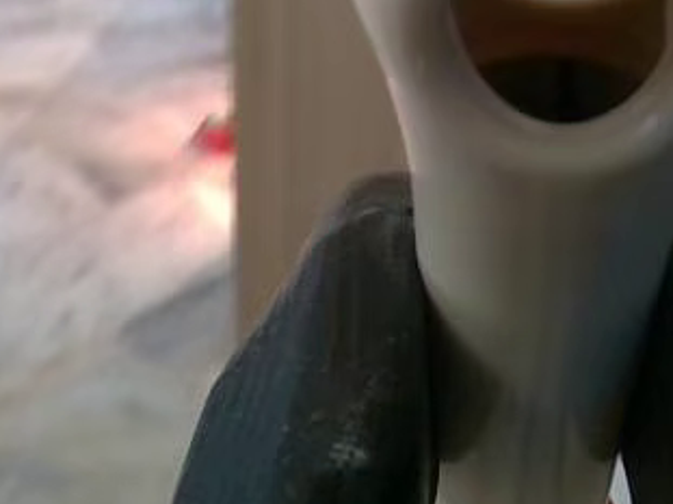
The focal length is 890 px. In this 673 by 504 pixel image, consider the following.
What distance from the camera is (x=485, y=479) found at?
0.084 meters

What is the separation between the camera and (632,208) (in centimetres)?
6.3

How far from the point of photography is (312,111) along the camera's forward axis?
0.972 m

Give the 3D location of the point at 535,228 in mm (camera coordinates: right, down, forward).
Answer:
(14, -2, 63)

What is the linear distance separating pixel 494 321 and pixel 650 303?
15mm

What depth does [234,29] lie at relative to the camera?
92.6cm

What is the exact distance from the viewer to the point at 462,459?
0.262ft

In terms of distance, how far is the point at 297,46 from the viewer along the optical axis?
929mm

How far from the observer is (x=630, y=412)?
8.3cm

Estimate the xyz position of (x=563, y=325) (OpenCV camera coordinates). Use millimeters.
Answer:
(18, 6, 69)

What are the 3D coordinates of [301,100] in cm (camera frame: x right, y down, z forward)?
(-3.7, -16.6, 96.5)

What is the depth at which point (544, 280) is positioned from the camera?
0.214ft

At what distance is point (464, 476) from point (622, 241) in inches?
1.16

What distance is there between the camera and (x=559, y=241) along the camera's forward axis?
0.063 m
